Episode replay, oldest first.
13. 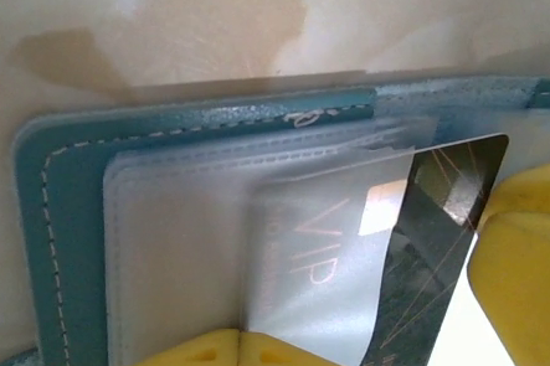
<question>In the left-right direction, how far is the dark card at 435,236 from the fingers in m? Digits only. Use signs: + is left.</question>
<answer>-0.040</answer>
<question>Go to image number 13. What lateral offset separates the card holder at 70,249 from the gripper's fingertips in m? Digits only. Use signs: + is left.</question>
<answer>0.024</answer>
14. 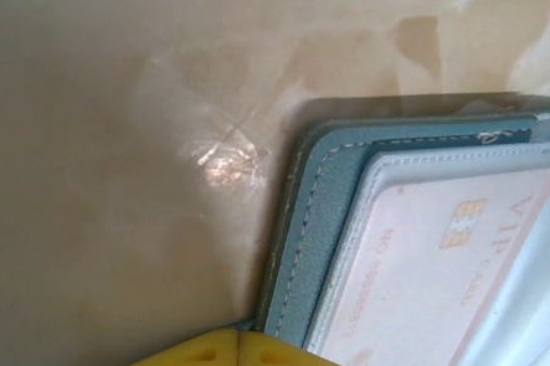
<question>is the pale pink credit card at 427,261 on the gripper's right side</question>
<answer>yes</answer>
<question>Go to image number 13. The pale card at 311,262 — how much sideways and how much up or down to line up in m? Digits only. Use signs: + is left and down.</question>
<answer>(-0.013, -0.019)</answer>
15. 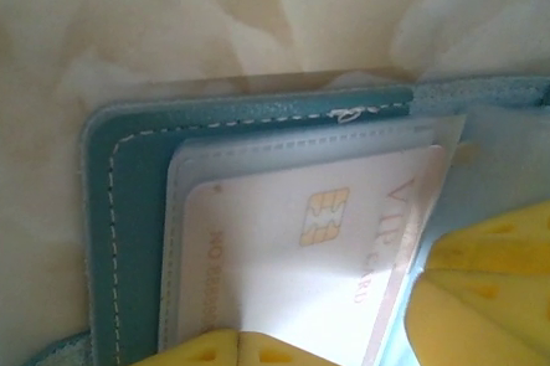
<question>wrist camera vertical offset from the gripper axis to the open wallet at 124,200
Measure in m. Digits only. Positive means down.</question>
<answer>-0.038</answer>
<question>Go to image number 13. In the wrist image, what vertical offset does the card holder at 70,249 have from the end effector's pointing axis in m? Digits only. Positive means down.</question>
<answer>-0.032</answer>
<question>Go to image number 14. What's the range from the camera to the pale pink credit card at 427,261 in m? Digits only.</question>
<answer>0.099</answer>
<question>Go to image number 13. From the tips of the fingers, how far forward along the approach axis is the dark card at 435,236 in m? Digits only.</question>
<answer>0.016</answer>
